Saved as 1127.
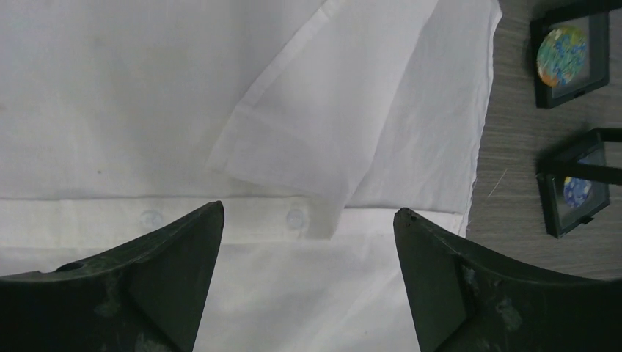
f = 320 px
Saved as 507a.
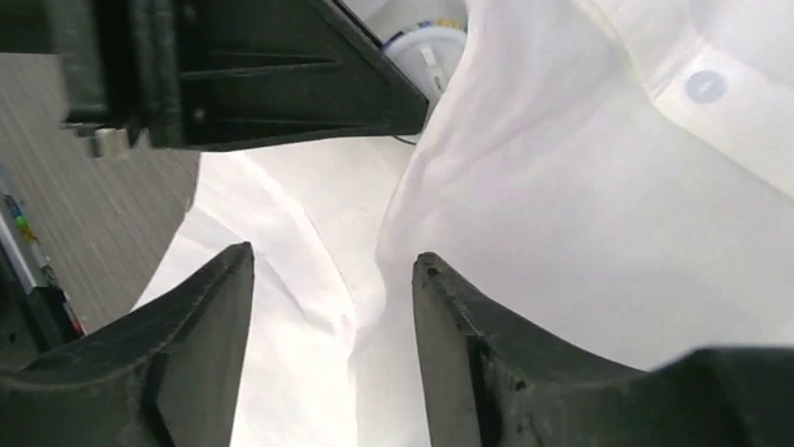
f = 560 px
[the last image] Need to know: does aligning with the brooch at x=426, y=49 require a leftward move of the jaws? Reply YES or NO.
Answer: NO
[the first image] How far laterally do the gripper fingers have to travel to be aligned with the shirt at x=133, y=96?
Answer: left: 9.2 cm
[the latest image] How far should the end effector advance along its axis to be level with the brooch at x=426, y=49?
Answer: 7.3 cm
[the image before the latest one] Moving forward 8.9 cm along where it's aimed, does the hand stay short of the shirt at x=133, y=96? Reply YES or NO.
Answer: NO
